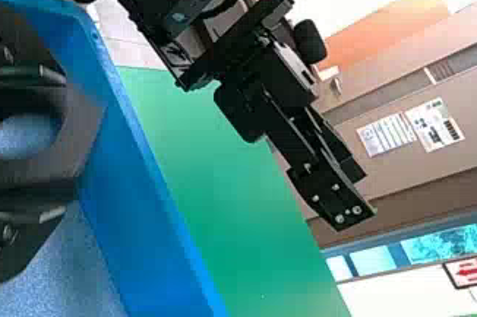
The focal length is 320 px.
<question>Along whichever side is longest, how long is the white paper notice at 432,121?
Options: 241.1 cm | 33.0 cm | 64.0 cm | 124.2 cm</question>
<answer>33.0 cm</answer>
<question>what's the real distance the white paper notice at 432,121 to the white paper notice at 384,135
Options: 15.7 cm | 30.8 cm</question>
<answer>30.8 cm</answer>
